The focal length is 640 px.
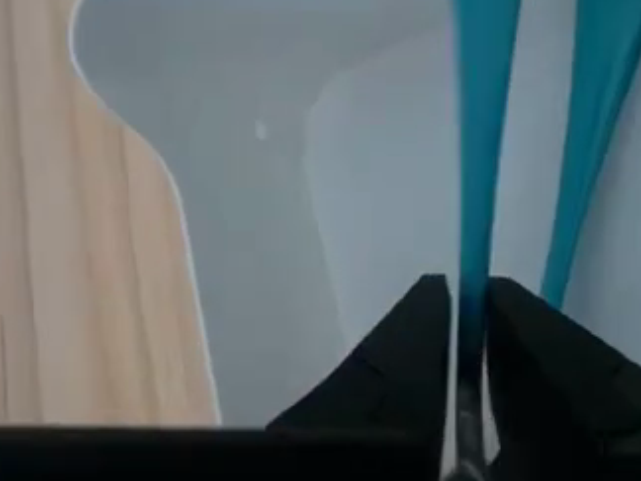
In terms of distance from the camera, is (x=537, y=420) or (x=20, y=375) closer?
(x=537, y=420)

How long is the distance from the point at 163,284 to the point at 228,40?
0.090m

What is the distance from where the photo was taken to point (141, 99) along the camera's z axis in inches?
6.28

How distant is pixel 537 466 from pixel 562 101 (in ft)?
0.357

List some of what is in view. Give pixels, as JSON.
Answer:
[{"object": "handle", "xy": [485, 58]}]

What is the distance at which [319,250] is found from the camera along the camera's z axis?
19.3 centimetres

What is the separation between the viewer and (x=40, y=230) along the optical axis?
264 millimetres

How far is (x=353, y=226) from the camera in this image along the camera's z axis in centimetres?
18.8

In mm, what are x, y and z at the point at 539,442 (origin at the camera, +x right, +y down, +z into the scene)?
(26, 24, 75)

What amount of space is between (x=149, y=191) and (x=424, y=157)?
0.105 metres

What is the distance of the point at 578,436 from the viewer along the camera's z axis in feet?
0.202

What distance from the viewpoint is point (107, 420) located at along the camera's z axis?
232 mm

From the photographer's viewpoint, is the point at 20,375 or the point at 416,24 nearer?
the point at 416,24

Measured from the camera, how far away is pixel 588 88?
0.491 feet

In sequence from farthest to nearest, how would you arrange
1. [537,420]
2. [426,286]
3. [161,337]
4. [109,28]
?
[161,337]
[109,28]
[426,286]
[537,420]

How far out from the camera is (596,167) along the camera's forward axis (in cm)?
14.9

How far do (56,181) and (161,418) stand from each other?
105 millimetres

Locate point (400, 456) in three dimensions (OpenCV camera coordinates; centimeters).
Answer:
(0.5, 1.2, 3.6)
